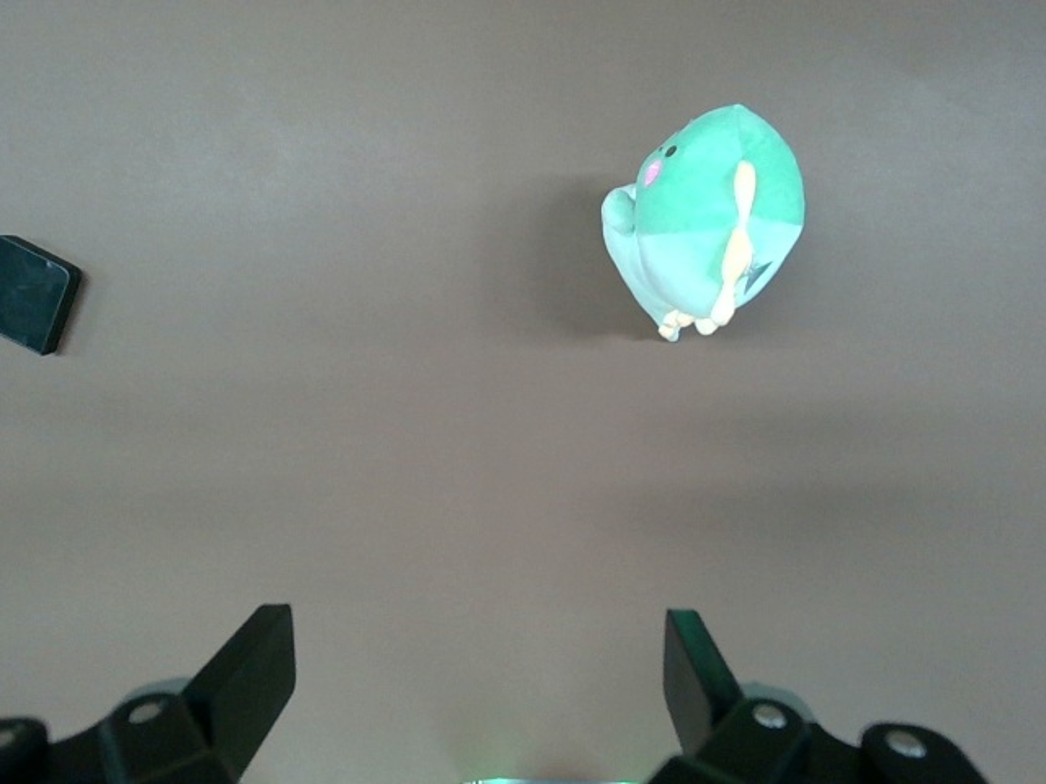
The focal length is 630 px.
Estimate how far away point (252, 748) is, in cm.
12.6
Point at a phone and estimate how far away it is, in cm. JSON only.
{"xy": [35, 294], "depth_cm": 54.7}
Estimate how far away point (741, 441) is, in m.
0.580
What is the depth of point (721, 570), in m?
0.605
